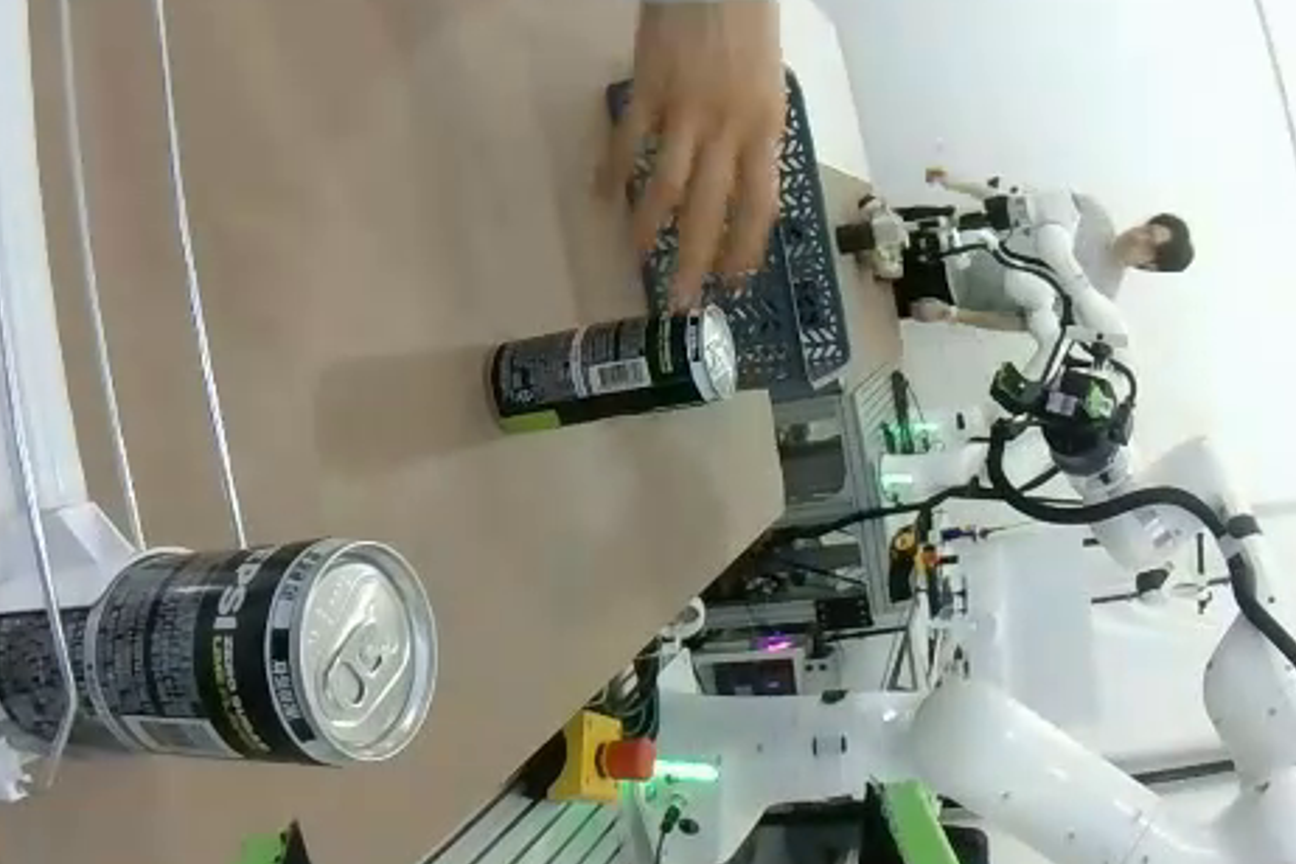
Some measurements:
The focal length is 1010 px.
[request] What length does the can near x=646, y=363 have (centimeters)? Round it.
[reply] About 14 centimeters
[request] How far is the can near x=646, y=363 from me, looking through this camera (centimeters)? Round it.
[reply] About 55 centimeters
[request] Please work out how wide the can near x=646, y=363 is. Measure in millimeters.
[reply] About 52 millimeters
